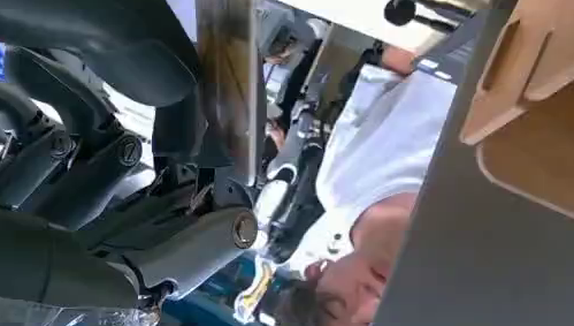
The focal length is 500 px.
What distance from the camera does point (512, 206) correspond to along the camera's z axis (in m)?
0.312

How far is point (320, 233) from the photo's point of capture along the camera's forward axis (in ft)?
6.752

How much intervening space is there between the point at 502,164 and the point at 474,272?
0.146 metres

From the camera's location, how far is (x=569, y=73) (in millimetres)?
130

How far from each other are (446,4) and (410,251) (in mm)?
201

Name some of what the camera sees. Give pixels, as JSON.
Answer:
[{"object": "card", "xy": [227, 5]}]

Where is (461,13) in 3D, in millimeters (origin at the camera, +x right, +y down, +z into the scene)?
(130, -114, 394)

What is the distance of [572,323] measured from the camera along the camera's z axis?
0.300 meters

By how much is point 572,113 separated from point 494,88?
0.092 ft

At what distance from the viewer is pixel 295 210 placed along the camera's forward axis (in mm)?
2071

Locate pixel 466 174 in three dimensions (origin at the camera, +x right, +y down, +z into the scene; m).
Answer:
(0.104, 0.006, 0.314)

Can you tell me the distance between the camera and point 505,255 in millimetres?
305

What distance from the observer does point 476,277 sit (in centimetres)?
30.0

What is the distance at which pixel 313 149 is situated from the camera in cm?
205.9
